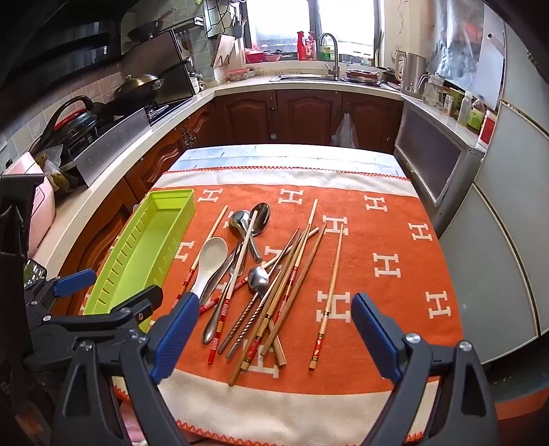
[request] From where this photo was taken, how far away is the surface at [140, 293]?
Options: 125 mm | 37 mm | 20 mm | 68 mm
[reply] 125 mm
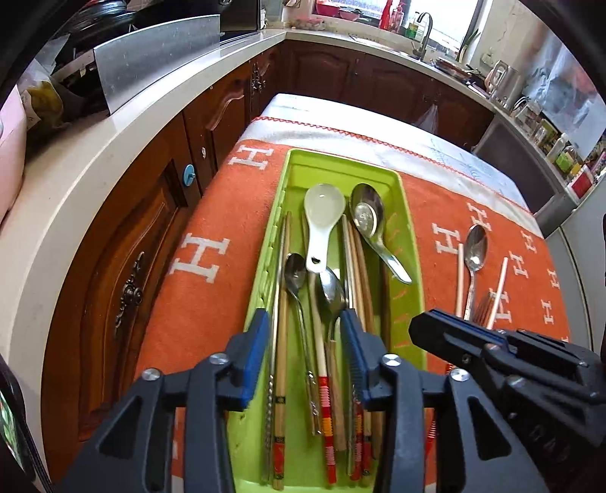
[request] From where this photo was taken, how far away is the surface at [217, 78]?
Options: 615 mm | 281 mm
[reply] 281 mm
